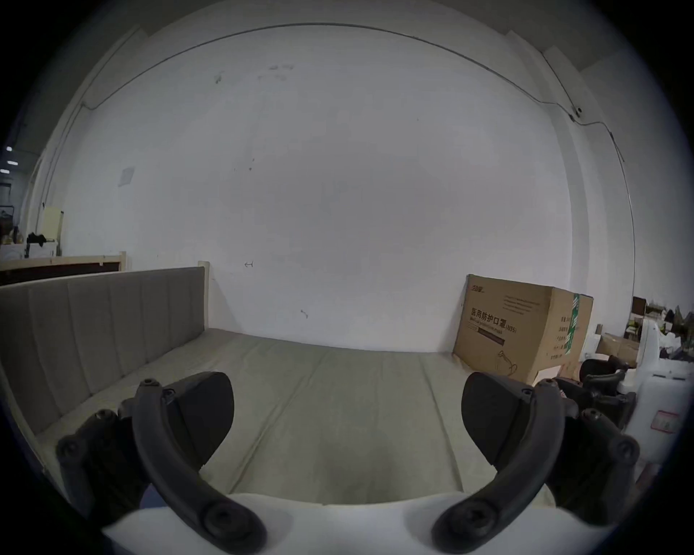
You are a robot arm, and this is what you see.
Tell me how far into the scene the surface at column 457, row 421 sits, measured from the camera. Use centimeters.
51 centimeters

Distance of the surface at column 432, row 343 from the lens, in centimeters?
113 centimeters

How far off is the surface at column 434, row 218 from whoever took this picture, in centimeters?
107 centimeters

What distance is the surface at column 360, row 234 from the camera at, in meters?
1.06 meters

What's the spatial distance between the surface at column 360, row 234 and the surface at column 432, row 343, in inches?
30 inches

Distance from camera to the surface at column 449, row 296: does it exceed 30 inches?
yes

